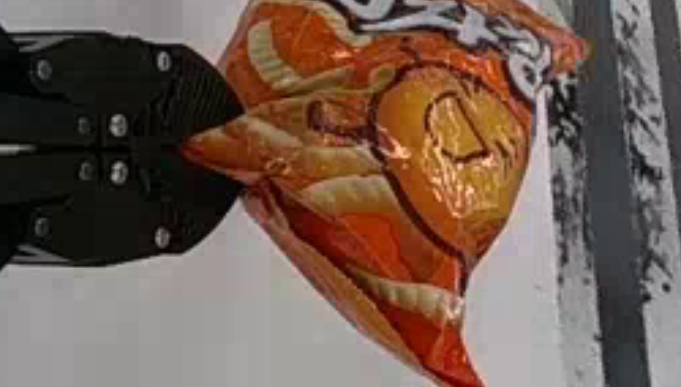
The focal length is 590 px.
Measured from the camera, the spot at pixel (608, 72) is 2223 mm away.
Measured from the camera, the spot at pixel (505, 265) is 475 mm away.
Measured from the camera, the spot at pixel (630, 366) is 1973 mm away.
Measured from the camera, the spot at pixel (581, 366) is 1791 mm away.
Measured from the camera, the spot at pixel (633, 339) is 2013 mm away.
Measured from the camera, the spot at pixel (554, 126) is 1911 mm away.
